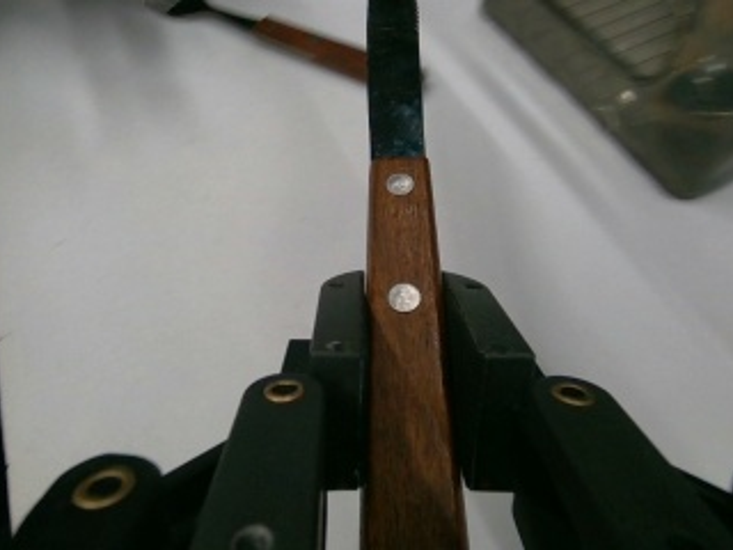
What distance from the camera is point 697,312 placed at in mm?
174

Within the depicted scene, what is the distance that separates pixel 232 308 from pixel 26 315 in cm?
8.5

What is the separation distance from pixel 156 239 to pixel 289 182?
61mm

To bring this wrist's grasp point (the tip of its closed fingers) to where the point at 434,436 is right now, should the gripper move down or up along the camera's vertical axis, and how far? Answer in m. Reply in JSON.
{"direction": "down", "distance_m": 0.018}

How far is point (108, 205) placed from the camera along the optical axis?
0.714 ft

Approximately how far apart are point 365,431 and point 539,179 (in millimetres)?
160

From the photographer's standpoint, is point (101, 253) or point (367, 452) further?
point (101, 253)

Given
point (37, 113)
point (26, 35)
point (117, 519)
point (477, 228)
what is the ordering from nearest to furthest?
point (117, 519)
point (477, 228)
point (37, 113)
point (26, 35)

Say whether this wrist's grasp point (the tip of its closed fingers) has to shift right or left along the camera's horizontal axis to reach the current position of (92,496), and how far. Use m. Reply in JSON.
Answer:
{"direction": "left", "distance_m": 0.036}

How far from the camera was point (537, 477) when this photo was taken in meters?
0.07

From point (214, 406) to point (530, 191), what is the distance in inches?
5.76

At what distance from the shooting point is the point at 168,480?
62 mm

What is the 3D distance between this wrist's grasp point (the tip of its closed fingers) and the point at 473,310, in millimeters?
30

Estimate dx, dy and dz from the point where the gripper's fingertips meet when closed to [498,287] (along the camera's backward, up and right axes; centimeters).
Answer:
(-7.0, 0.2, 4.3)

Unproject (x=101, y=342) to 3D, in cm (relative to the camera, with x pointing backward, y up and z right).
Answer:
(-18.4, -2.6, -10.0)

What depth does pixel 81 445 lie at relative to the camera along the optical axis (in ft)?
0.54

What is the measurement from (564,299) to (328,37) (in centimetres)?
16.9

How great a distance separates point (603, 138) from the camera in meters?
0.21

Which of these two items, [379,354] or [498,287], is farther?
[498,287]

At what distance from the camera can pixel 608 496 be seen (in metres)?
0.05

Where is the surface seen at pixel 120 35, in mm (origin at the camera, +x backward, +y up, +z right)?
(-279, 137, -141)

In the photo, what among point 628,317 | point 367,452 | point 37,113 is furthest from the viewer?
point 37,113

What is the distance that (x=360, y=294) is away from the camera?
9.4cm

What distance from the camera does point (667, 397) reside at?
0.527ft

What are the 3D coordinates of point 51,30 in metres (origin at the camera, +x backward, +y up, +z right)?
(-0.288, 0.145, -0.187)

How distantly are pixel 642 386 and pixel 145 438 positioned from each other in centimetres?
16.5

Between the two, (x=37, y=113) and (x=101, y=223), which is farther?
(x=37, y=113)
